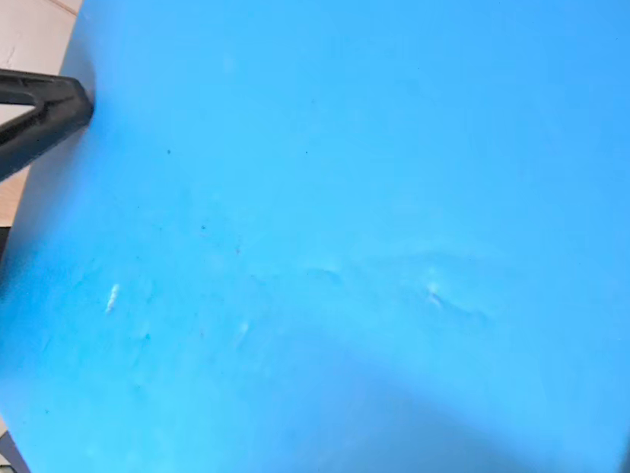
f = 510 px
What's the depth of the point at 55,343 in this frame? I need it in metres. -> About 0.177 metres from the camera.
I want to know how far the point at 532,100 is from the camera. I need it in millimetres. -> 61 millimetres from the camera.
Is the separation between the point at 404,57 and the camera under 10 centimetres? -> yes
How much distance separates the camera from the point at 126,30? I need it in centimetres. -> Estimated at 19.3 centimetres.
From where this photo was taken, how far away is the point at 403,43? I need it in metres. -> Roughly 0.082 metres.
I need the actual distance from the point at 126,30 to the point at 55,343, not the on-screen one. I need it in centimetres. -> ~9.8 centimetres
